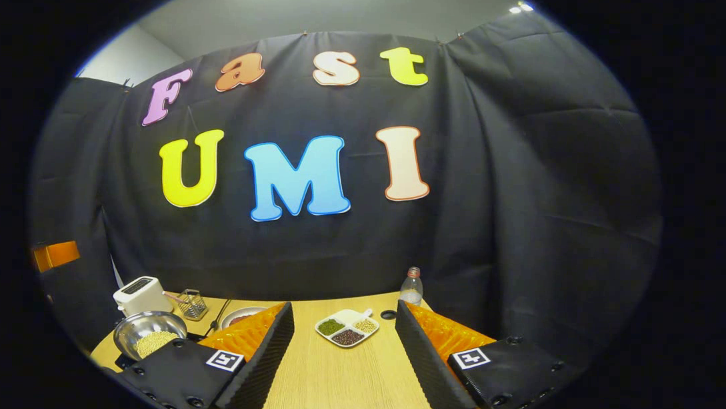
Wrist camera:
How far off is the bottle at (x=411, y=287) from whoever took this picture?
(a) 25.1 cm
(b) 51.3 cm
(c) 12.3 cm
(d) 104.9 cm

b

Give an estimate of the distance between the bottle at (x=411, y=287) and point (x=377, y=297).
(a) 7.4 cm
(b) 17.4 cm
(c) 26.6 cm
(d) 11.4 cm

c

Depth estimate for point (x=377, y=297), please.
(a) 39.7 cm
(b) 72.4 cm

b

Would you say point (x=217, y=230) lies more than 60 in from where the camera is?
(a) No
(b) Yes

a

